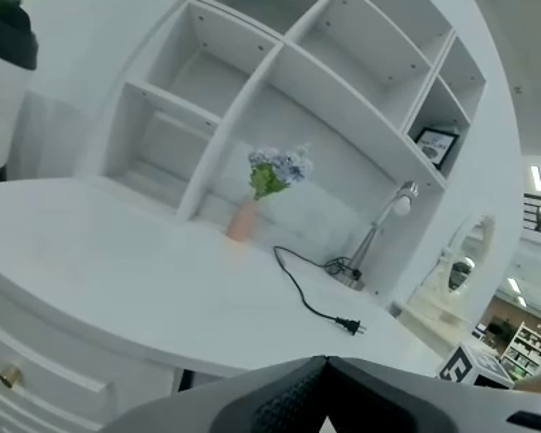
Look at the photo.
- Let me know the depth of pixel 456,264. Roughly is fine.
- about 0.99m
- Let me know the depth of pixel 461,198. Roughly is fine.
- about 0.88m
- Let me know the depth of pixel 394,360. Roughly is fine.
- about 0.26m
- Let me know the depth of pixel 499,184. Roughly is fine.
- about 0.93m
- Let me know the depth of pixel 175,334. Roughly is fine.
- about 0.17m
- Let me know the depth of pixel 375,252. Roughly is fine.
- about 0.78m
